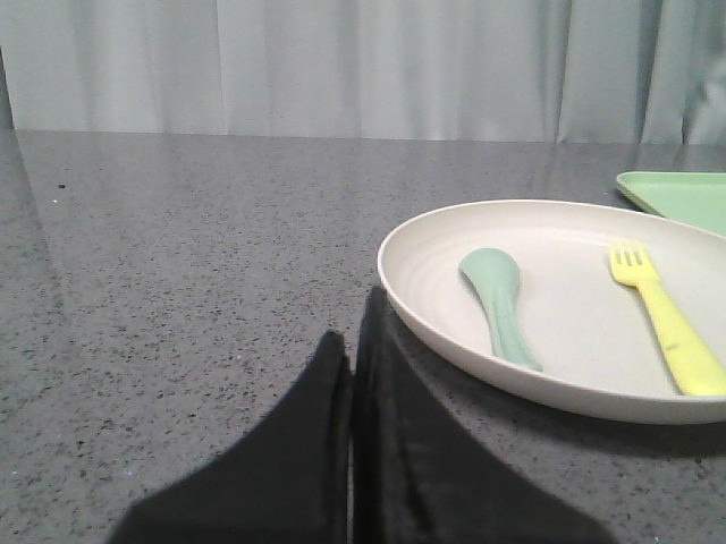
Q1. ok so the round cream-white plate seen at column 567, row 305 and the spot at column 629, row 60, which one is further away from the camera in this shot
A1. My answer is the spot at column 629, row 60.

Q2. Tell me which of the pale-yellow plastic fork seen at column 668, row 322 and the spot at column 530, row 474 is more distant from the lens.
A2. The pale-yellow plastic fork seen at column 668, row 322 is further.

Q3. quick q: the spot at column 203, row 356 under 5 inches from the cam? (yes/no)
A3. No.

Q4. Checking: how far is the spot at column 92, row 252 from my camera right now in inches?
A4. Roughly 15.4 inches from the viewpoint.

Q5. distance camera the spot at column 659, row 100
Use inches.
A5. Depth: 28.5 inches.

